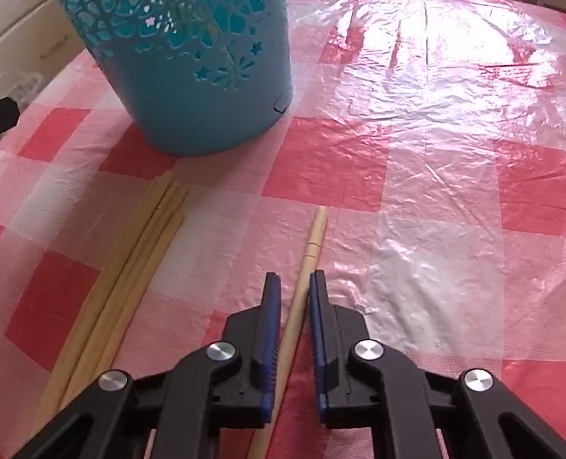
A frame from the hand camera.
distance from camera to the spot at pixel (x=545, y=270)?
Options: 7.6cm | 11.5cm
11.5cm

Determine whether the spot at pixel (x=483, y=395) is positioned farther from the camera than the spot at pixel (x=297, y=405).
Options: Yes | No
No

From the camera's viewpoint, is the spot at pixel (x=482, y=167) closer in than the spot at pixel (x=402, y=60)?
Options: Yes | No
Yes

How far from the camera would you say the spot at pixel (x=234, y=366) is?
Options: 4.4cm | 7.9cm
7.9cm

